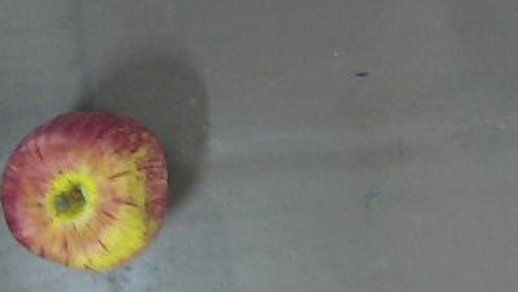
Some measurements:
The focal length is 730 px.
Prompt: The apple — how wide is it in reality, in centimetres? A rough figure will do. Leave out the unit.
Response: 7

